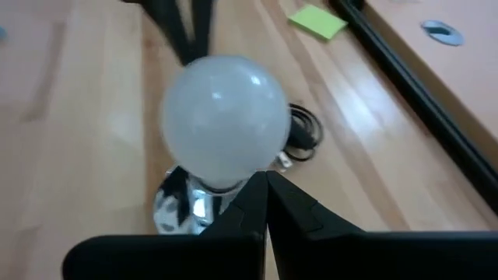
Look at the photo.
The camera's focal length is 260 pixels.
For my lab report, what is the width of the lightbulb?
About 0.062 metres.
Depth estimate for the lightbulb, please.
About 0.114 metres.
